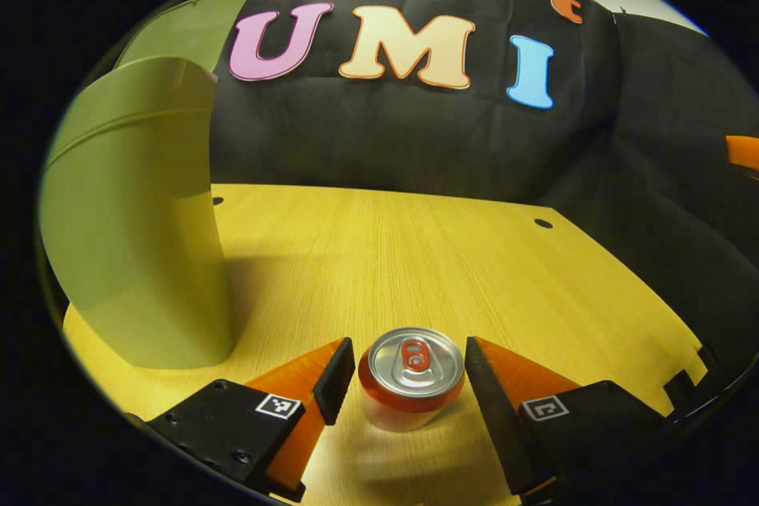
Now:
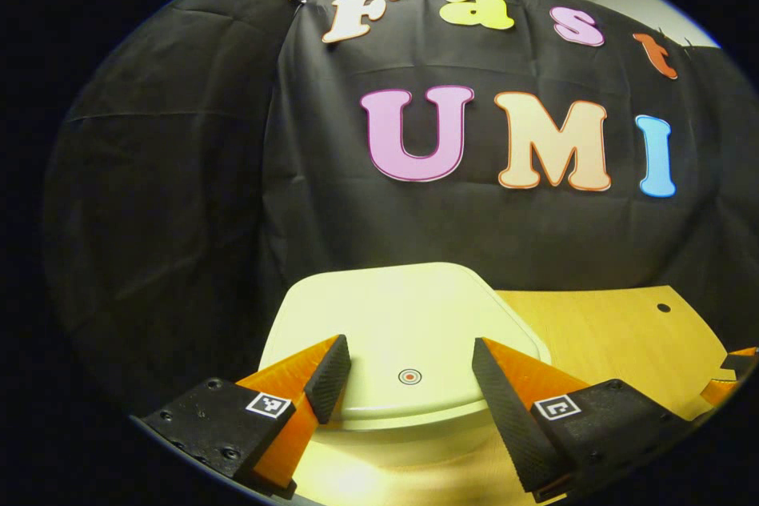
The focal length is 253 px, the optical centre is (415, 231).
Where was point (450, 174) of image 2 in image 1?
[292, 71]
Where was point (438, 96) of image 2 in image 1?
[300, 11]
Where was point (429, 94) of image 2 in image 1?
[293, 11]
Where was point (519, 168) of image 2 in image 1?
[362, 61]
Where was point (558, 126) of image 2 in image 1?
[414, 31]
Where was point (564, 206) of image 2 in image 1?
[413, 100]
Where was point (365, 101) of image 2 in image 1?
[240, 23]
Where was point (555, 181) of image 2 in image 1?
[402, 74]
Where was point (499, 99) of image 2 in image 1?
[357, 10]
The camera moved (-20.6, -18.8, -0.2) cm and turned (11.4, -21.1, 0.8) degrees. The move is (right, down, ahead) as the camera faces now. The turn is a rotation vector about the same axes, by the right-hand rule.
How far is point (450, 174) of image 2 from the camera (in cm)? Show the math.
In image 1: (292, 71)
Lens distortion: too large to triangulate
Depth by eye: about 64.6 cm
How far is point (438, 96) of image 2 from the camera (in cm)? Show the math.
In image 1: (300, 11)
Lens distortion: too large to triangulate
Depth by eye: about 57.8 cm
